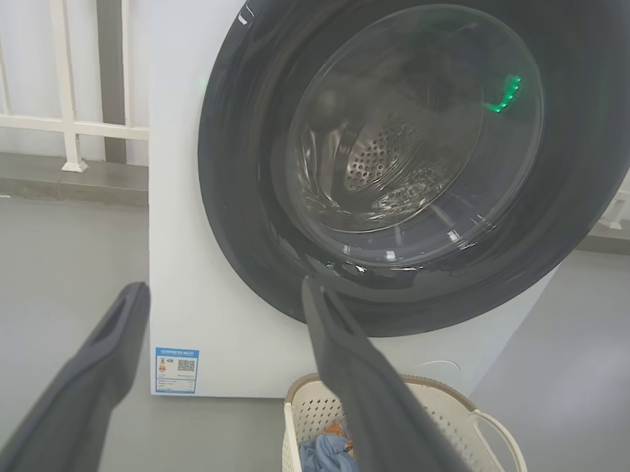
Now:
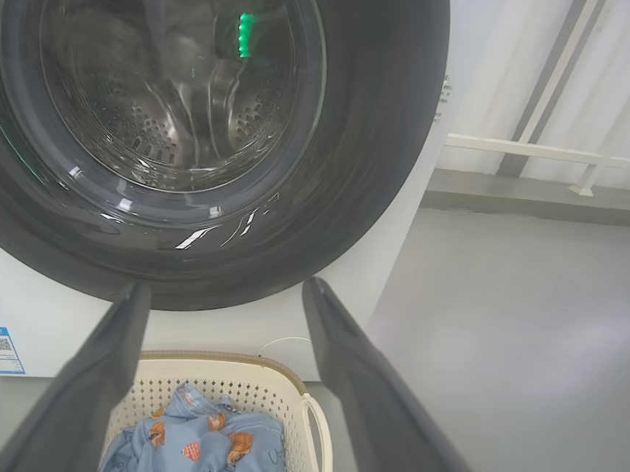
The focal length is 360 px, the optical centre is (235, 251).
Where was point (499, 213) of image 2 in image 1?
hidden
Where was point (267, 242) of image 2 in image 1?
[461, 280]
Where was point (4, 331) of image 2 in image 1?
[196, 353]
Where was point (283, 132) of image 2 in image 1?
[477, 190]
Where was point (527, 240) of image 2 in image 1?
[571, 271]
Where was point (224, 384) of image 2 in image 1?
hidden
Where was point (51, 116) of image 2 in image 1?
[296, 173]
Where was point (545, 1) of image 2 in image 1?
hidden
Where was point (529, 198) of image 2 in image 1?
hidden
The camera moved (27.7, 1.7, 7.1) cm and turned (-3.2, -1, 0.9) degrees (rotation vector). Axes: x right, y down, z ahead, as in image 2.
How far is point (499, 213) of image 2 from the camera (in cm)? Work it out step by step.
In image 1: hidden, so can't triangulate
Depth: about 137.6 cm
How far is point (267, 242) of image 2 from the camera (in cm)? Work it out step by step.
In image 1: (461, 280)
Lens distortion: small
Corrected for the turn = (461, 280) rotated by (3.2, 1, -0.9) degrees = (470, 256)
Shift in x = 470 - 267 = 203 px
Pixels from centre = 470 - 235 = 235 px
Depth = (focal length * move right - pixels from centre * move ahead) / shift = (360 * 27.7 - 235 * 7.1) / 203 = (9972 - 1668.5) / 203 = 8303.5 / 203 = 40.9 cm
